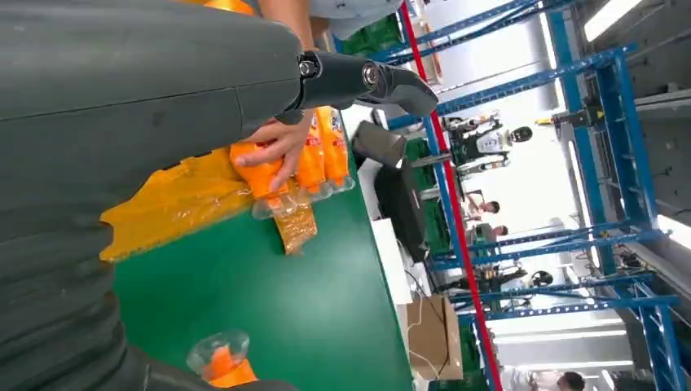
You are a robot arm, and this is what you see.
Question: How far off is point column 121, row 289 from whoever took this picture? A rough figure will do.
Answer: 12 inches

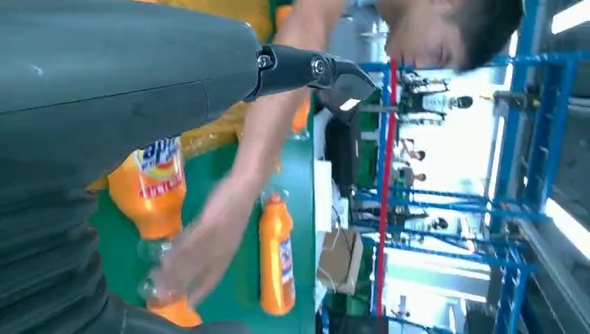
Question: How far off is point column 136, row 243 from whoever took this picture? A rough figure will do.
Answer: 15 inches

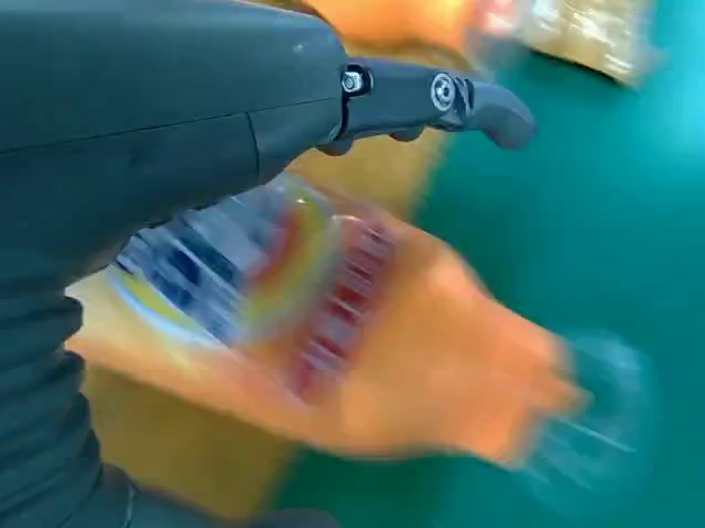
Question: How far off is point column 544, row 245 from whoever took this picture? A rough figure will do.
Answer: 8 inches

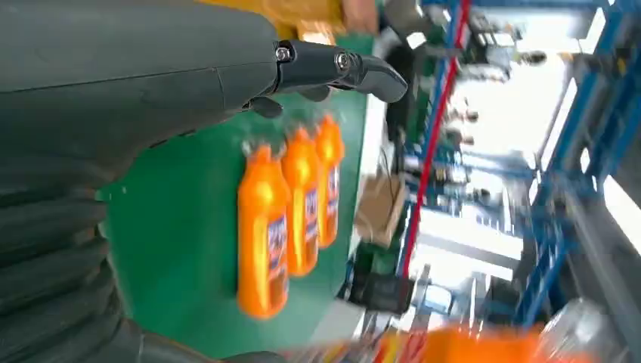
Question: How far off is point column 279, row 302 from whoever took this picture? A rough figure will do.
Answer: 20 inches

